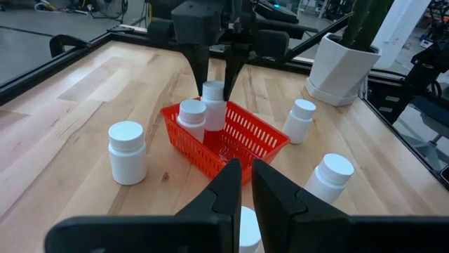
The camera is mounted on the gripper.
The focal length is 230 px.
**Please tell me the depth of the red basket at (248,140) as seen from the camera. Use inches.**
13.9 inches

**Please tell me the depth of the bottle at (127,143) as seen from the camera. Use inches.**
9.3 inches

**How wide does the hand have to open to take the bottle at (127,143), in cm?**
3.6 centimeters

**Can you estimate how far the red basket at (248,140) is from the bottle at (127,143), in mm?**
181 millimeters

